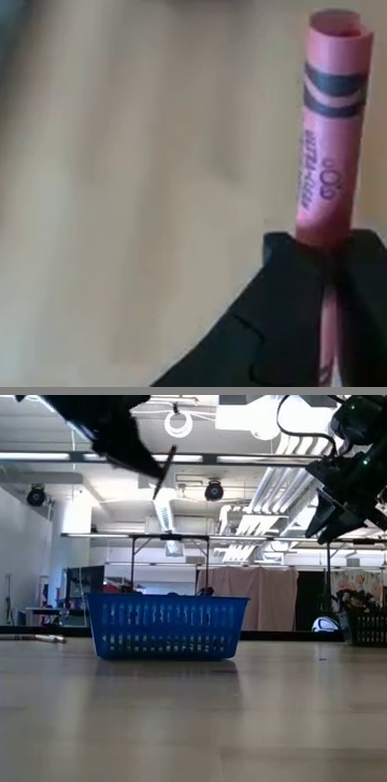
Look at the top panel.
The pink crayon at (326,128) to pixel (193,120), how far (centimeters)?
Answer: approx 34.1 centimeters
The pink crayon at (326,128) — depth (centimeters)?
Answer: I'd say 8.7 centimeters.
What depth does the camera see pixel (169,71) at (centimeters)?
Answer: About 45.1 centimeters.
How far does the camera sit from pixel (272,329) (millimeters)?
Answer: That's 71 millimeters.
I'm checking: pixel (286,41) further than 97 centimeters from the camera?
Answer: nope
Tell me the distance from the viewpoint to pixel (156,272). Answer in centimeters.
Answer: Approximately 37.9 centimeters.
